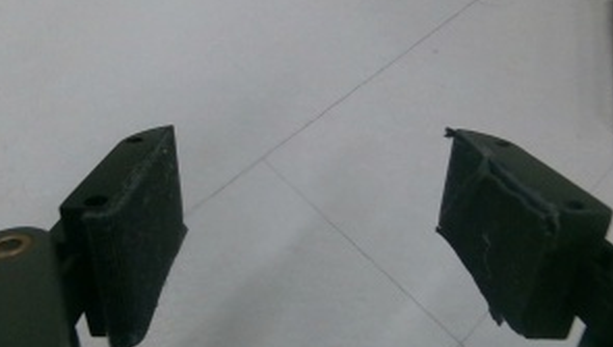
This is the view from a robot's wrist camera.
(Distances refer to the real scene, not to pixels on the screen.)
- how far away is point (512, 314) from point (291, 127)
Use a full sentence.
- The direct distance between point (291, 127) and point (512, 314) works out to 11.1 cm.
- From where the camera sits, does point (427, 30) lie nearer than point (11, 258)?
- No.
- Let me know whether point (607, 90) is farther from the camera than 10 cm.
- Yes.
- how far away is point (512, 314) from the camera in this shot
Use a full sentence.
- The camera sees point (512, 314) at a depth of 8.9 cm.
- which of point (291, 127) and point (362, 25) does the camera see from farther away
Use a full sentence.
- Between point (291, 127) and point (362, 25), the greater distance from the camera belongs to point (362, 25).
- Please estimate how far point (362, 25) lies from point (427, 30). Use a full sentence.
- In the real scene, point (362, 25) and point (427, 30) are separated by 2.9 cm, point to point.
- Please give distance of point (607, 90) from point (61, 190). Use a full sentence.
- The actual distance between point (607, 90) and point (61, 190) is close to 22.3 cm.
